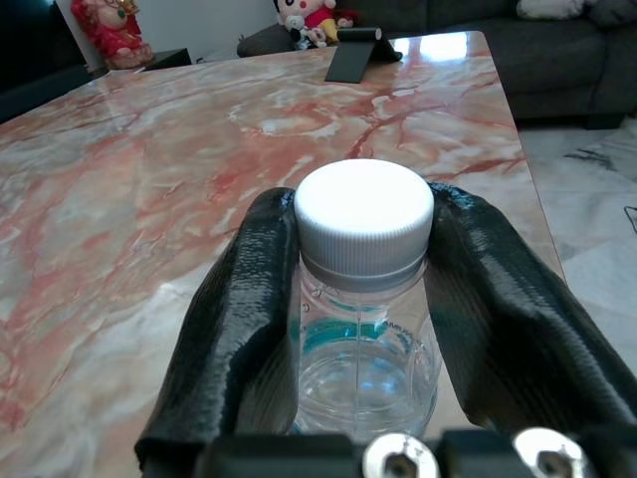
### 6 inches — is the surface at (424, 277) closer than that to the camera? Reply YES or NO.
YES

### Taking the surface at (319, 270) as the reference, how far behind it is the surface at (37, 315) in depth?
8.0 inches

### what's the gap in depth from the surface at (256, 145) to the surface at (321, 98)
3.6 inches

